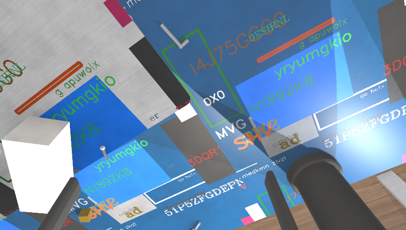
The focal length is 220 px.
Between the hex key seen at (173, 38) and the surface at (211, 206), the greater distance from the camera belongs to the surface at (211, 206).
distance from the surface at (15, 101) to the surface at (225, 127) is roughly 30 centimeters
The hex key seen at (173, 38) and the bolt seen at (103, 149) sit about 20 centimeters from each other.
The distance separating the block seen at (38, 162) and the surface at (343, 151) is roughly 47 centimeters.
The z-distance from the camera to the bolt seen at (103, 149) is 34 centimeters.
The range from the camera to the block seen at (38, 162) is 29 centimeters.
